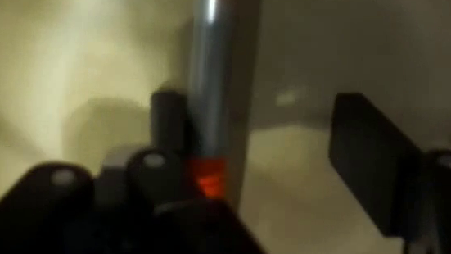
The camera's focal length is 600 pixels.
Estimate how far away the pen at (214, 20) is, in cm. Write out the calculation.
True size ≈ 1.2 cm
Edge pixels: (194, 19), (238, 23)
Size in pixels = √((238 − 194)² + (23 − 19)²) = 44 px
Distance = focal length × true size / size in pixels = 600 × 1.2 / 44 = 16.4 cm
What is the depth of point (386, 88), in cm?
16.9
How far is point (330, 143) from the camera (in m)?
0.169
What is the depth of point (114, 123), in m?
0.174
